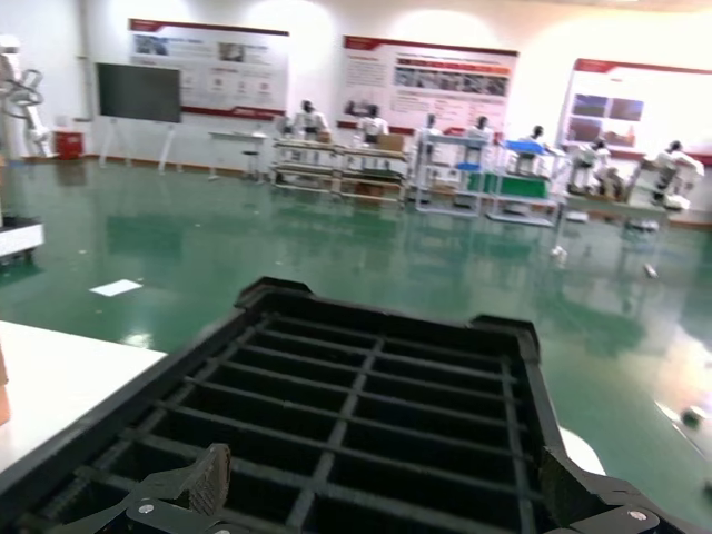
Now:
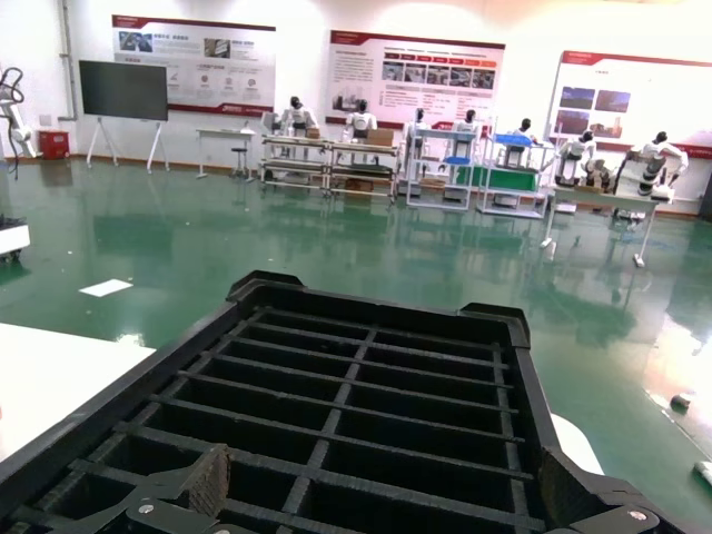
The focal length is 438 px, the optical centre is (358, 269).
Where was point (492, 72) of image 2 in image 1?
[504, 79]
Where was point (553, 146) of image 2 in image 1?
[565, 153]
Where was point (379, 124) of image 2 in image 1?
[391, 129]
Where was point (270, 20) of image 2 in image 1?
[284, 25]
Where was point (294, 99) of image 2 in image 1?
[306, 103]
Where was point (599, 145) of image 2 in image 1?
[611, 153]
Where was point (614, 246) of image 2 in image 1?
[626, 255]
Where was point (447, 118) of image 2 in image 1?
[459, 124]
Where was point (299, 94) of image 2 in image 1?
[311, 98]
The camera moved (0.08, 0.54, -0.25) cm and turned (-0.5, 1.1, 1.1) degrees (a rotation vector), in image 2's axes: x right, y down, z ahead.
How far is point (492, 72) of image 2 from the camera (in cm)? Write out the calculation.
Match in image 1: (504, 79)
Lens distortion: small
Without the rotation = (504, 79) rotated by (0.5, -1.1, -1.1) degrees = (492, 73)
Parallax in y = 73 - 72 = 1 px, too small to triangulate
Estimated depth: about 613.3 cm
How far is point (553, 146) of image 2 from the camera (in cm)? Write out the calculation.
Match in image 1: (565, 153)
Lens distortion: small
Without the rotation = (565, 153) rotated by (0.5, -1.1, -1.1) degrees = (553, 146)
Parallax in x = 553 - 553 = 0 px, too small to triangulate
Estimated depth: about 594.2 cm
